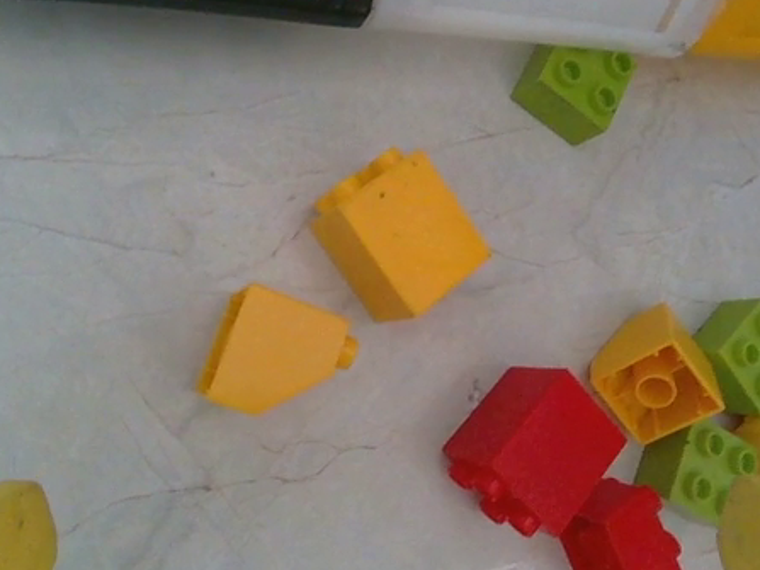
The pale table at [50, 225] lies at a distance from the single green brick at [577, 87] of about 17 centimeters.
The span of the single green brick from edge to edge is 4 centimeters.
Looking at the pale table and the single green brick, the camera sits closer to the pale table.
